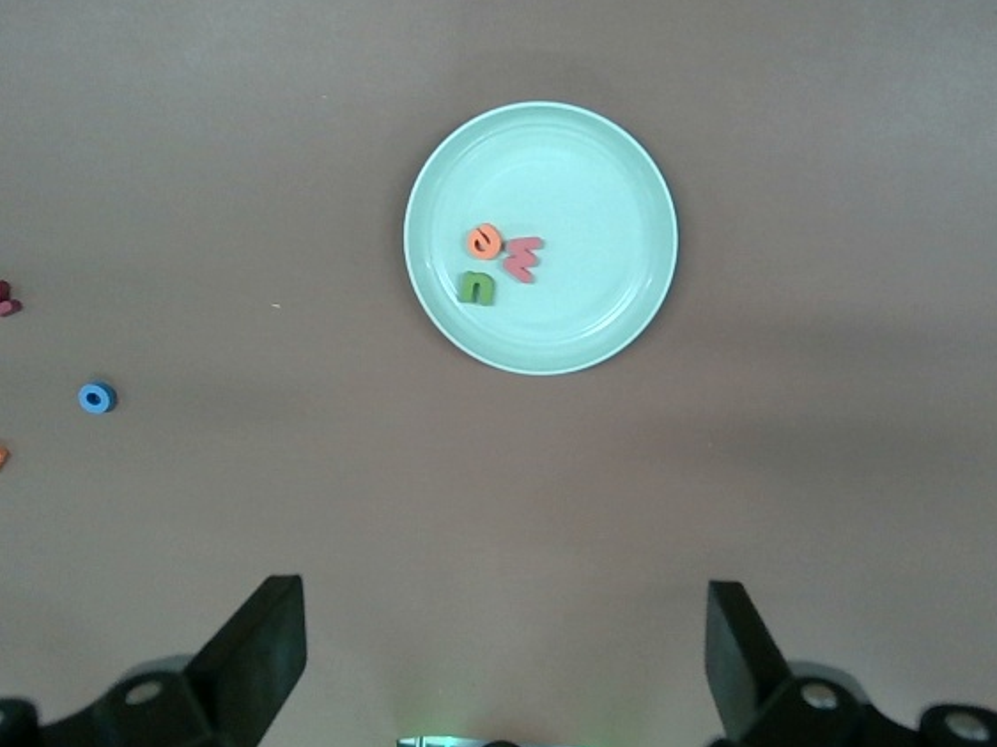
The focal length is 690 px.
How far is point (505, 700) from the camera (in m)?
0.639
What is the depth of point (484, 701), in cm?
64.0
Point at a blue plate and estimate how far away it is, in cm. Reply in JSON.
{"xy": [546, 170], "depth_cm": 50.2}
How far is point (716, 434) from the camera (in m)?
0.563
